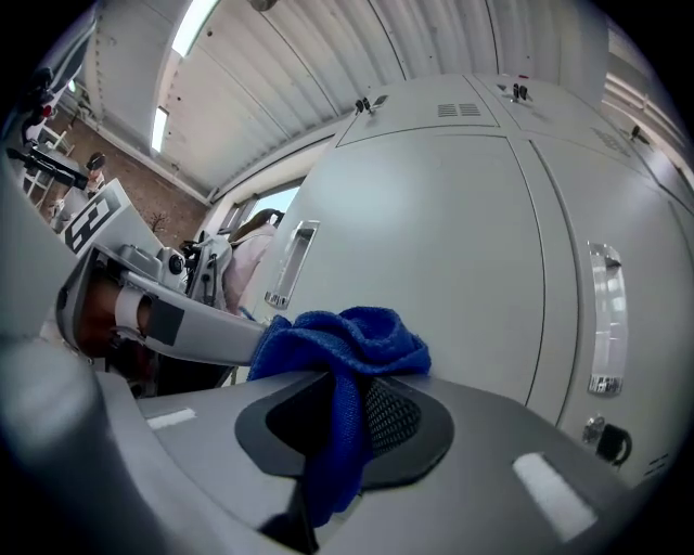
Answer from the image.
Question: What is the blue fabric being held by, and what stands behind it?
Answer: The blue fabric is held in the gripper, with a pale grey cabinet behind it.

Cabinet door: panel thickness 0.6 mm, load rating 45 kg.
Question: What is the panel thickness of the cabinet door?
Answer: The panel thickness of the cabinet door is 0.6 mm.

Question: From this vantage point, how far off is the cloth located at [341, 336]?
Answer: approx. 3.9 in

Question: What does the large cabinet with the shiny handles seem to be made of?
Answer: It seems to be made of painted metal.

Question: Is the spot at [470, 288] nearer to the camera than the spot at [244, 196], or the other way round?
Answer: the spot at [470, 288]

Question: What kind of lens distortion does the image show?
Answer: Strong fisheye distortion with dark corners

